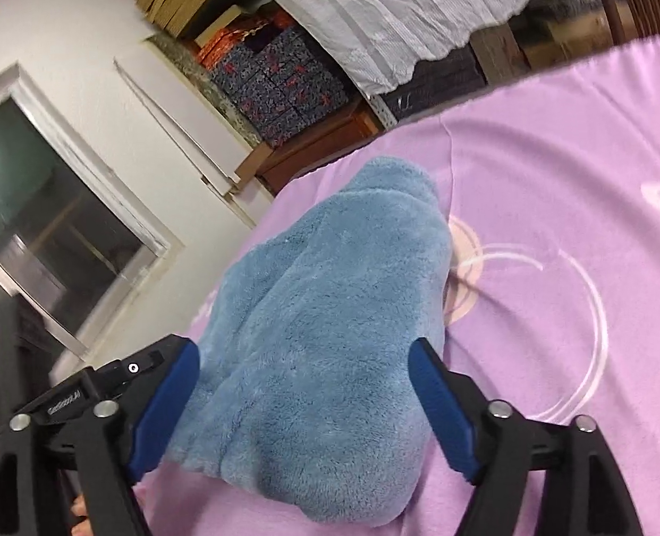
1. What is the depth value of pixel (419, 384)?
10.5 cm or so.
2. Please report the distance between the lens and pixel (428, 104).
Its depth is about 103.4 cm.
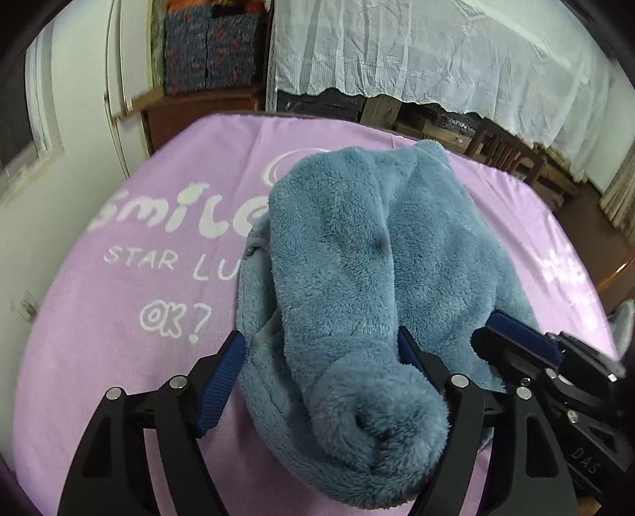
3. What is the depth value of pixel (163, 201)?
22.5 cm or so.
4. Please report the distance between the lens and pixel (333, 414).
Its depth is about 6.4 cm.
